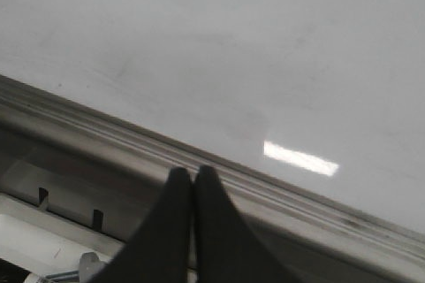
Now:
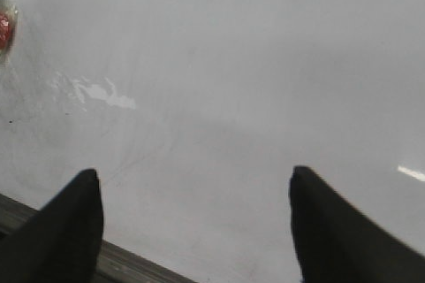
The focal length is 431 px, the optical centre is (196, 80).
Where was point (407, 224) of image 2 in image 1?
[319, 5]
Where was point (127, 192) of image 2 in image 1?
out of view
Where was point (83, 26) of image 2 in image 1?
out of view
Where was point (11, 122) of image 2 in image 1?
out of view
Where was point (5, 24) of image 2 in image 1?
out of view
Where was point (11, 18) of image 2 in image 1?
out of view
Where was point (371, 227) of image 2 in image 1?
on the gripper
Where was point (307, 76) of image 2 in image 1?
out of view
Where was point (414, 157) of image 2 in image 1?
out of view
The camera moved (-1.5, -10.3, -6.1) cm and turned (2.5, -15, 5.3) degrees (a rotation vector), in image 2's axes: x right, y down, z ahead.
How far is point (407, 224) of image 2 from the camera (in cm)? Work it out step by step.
Same point in image 1: (319, 5)
Lens distortion: small
With the camera's turn undone = (319, 5) rotated by (-2.5, 15, -5.3) degrees = (445, -1)
Parallax in y = -1 - 224 = -225 px
Pixels from centre = -1 - 80 = -81 px
Depth = (focal length * move down - pixels from centre * move ahead) / parallax = (431 * (-10.3) - (-81) * (-6.1)) / (-225) = (-4439.3 - 494.1) / (-225) = -4933.4 / (-225) = 21.9 cm
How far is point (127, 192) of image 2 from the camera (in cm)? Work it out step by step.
Same point in image 1: out of view, so can't triangulate
Depth by eye ~ 28.1 cm
